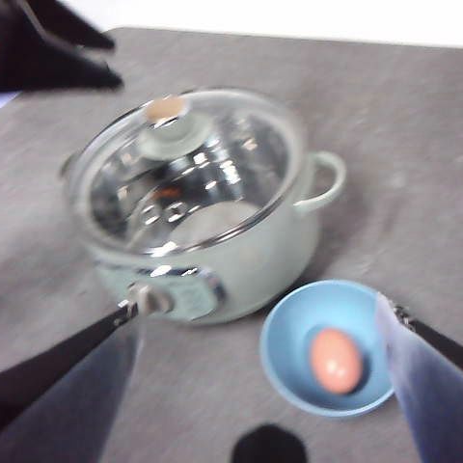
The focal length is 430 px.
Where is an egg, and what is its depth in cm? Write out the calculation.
Location: (337, 358)
Edges: (336, 329), (336, 394)
Apparent size = 394 − 329 = 65 px
True size ≈ 5.4 cm
Distance = focal length × true size ÷ apparent size = 430 × 5.4 ÷ 65 = 35.7 cm
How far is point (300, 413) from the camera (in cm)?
38.2
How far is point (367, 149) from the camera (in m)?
0.588
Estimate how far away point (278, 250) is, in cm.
38.8
